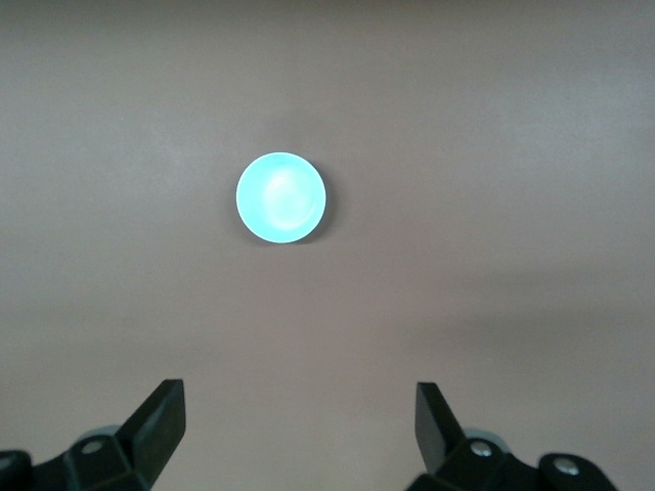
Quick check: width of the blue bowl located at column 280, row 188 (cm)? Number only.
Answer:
11.9
